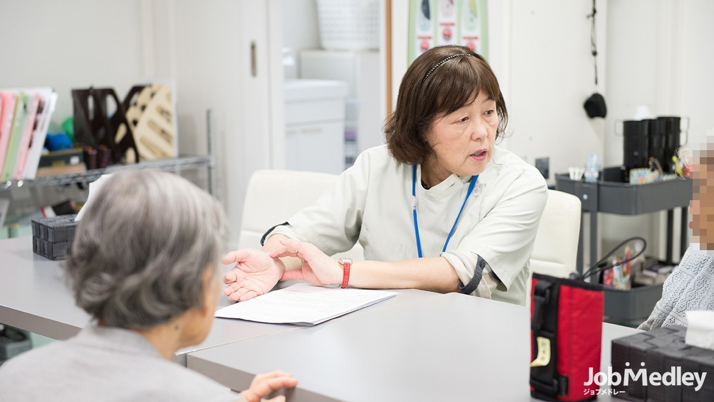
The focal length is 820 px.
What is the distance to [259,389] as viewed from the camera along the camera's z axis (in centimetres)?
116

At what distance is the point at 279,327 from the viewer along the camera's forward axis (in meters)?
1.44

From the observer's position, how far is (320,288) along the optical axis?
1.72 m

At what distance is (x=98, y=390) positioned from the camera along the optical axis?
867 mm

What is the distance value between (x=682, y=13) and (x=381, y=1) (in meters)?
1.28

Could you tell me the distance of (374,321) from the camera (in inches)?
57.4

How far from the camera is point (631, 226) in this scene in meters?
3.71

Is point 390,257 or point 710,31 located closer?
point 390,257

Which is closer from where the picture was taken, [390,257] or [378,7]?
[390,257]

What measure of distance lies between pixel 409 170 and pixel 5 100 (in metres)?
1.99

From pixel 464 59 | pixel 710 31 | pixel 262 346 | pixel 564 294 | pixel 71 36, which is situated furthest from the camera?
pixel 71 36

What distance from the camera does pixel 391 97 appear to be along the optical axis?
366 cm

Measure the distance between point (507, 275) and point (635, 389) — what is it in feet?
2.28

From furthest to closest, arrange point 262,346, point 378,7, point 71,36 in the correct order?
point 378,7
point 71,36
point 262,346

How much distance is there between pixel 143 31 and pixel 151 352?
3742 millimetres

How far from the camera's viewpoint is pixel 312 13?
5.58m

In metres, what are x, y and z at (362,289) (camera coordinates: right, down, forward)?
(0.01, 0.18, 1.70)

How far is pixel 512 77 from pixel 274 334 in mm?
2128

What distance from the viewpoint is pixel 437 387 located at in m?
1.14

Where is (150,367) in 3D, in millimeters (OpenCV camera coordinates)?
(-227, 184, 898)

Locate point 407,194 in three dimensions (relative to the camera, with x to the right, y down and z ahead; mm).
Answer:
(124, -16, 1984)

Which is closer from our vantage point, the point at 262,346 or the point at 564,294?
the point at 564,294

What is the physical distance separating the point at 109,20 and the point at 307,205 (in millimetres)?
2424
